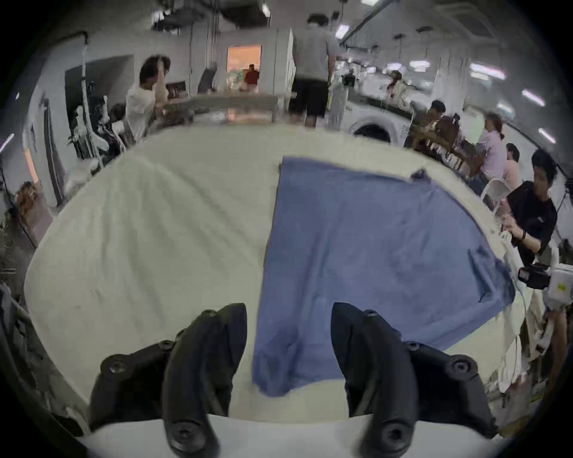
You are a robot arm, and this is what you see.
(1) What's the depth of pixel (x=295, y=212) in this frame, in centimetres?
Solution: 28.9 cm from the camera.
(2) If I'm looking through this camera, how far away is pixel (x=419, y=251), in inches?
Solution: Estimated at 9.9 in.
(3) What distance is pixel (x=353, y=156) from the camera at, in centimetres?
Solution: Roughly 54.5 cm from the viewpoint.
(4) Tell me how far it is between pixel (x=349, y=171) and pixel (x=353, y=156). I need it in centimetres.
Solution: ~19.0 cm
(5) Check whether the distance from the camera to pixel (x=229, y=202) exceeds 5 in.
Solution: yes
